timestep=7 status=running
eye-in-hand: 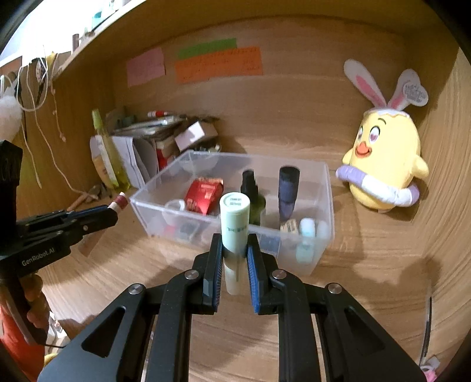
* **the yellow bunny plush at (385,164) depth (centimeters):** 19.0
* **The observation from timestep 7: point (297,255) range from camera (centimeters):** 17.3
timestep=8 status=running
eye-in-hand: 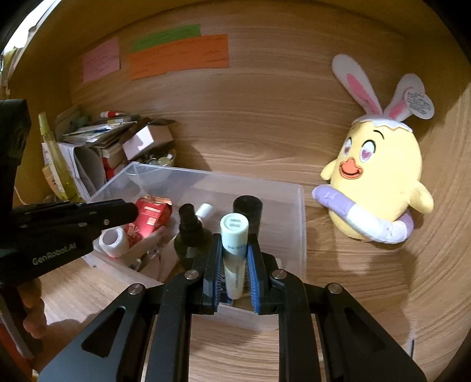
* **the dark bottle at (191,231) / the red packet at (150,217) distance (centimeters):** 11.6
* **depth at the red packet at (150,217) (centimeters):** 23.5
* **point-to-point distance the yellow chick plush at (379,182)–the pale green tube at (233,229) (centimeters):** 18.0
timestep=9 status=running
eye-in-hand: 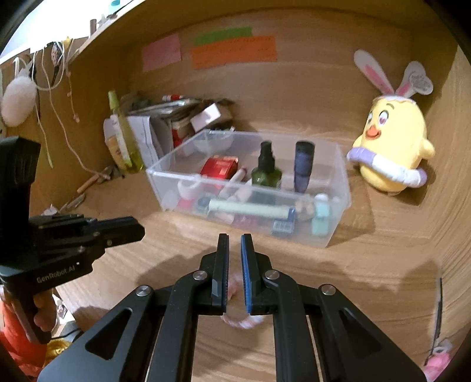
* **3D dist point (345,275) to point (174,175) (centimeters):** 23.9
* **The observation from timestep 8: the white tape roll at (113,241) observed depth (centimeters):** 20.0
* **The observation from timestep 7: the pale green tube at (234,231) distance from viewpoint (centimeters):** 9.6
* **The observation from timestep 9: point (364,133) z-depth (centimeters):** 25.7
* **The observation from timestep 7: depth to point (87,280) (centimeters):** 20.0
